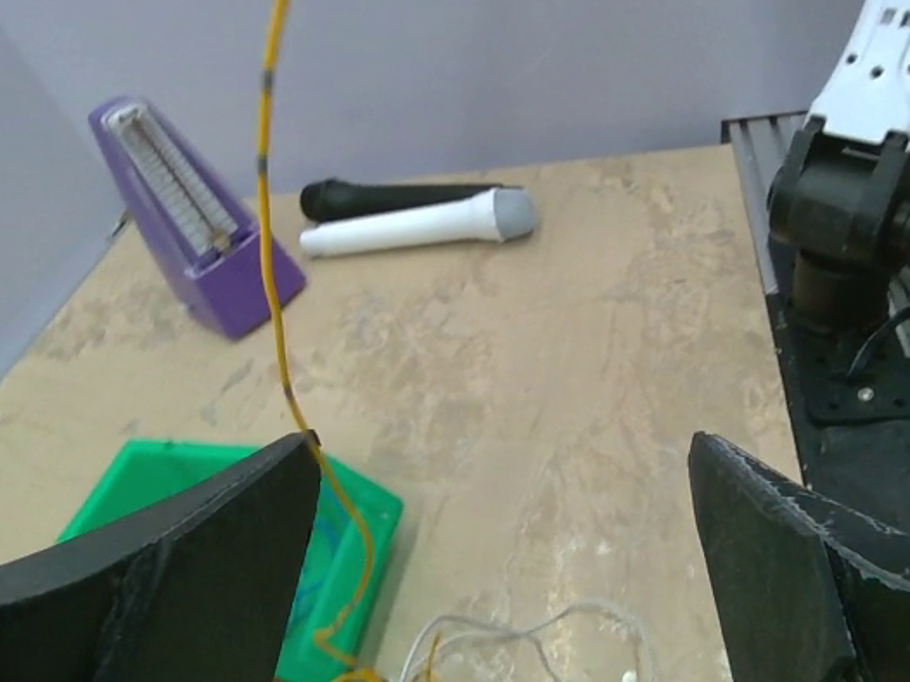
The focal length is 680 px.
<question>L/R offset to the green plastic bin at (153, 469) from the tips? [inches]</question>
<answer>left by 9.5</answer>
<question>remaining fingertip advance to the green plastic bin? [inches]</question>
<answer>5.9</answer>
